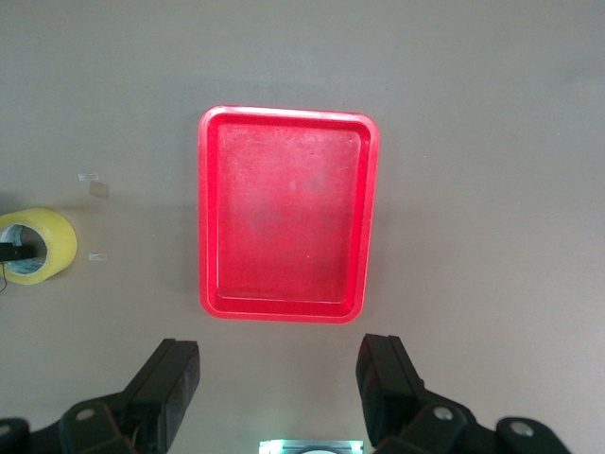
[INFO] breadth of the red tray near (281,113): 10.4 inches
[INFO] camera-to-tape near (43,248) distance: 23.3 inches
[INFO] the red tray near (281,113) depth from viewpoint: 20.9 inches
